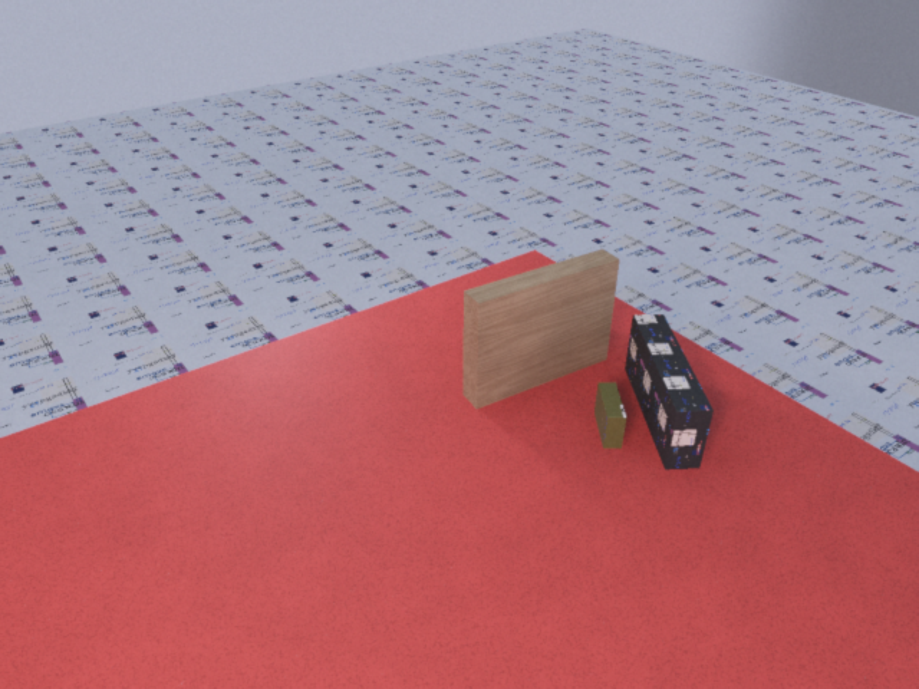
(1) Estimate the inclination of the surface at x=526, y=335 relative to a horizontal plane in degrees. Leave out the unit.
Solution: 90
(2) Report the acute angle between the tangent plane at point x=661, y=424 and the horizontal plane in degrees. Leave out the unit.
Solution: 90
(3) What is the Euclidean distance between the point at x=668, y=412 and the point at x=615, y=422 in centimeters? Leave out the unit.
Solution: 6.4
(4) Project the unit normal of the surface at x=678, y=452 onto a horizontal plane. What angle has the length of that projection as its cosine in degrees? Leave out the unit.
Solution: 0
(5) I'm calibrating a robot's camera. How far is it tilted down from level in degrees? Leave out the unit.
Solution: 34
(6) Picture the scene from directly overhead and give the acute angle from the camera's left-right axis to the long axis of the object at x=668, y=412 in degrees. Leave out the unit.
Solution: 87
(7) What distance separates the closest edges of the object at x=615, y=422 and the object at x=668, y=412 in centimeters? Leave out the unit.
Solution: 3.9
